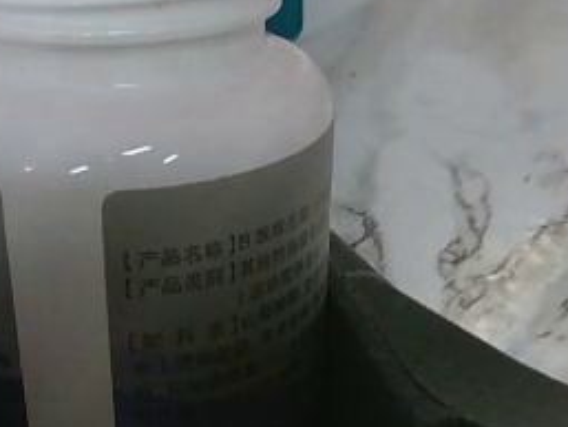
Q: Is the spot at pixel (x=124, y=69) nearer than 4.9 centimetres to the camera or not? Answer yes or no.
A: no
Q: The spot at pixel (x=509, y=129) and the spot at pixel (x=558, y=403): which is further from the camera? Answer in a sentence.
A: The spot at pixel (x=509, y=129) is further away.
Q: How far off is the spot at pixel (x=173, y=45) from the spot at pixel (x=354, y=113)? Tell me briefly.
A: Estimated: 13.3 centimetres.
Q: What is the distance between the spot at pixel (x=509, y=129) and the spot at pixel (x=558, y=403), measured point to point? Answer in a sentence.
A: It's about 14.3 centimetres.
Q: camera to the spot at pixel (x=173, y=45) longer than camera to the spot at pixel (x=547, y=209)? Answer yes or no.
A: no
